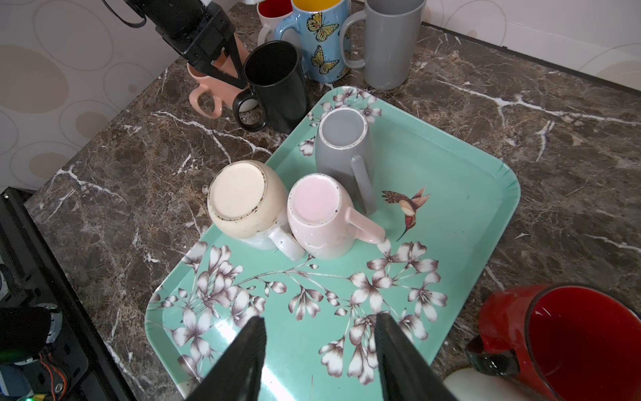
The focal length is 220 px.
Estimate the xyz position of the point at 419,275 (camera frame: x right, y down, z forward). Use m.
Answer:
(0.122, 0.087, 0.273)

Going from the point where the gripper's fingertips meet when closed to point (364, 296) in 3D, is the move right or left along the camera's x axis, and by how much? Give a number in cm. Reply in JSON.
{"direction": "right", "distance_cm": 5.5}

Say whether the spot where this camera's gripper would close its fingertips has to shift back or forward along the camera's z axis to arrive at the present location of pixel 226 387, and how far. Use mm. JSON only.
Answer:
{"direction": "back", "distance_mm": 35}

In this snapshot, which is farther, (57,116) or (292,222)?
(57,116)

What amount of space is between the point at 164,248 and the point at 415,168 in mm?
393

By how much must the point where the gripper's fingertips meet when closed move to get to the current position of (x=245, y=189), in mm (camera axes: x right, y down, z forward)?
(-80, -60, 147)

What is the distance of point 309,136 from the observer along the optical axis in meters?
0.370

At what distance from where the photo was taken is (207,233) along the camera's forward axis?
0.320 m

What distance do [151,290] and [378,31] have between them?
465 millimetres

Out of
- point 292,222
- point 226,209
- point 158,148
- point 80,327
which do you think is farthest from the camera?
point 158,148

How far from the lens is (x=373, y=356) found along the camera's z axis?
25.2 cm

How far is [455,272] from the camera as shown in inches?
10.56

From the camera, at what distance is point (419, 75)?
384 millimetres

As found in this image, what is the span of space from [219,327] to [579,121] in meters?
0.556

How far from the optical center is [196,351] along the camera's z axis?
281mm

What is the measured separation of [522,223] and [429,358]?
19.4 centimetres

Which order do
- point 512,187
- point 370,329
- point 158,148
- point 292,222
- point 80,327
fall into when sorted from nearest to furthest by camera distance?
point 292,222, point 370,329, point 512,187, point 80,327, point 158,148

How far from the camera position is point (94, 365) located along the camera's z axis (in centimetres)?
29.6

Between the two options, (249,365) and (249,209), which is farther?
(249,209)

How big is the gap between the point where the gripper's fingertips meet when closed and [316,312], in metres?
0.197

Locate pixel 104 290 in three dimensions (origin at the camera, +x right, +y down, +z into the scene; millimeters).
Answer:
(-320, 127, 334)

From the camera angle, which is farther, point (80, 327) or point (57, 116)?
point (57, 116)

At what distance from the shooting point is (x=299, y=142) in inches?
14.55

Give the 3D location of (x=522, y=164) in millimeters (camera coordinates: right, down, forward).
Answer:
(277, -43, 305)

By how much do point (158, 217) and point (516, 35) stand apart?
2.188 ft

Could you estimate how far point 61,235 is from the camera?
381mm

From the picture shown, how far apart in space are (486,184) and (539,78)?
0.661 feet
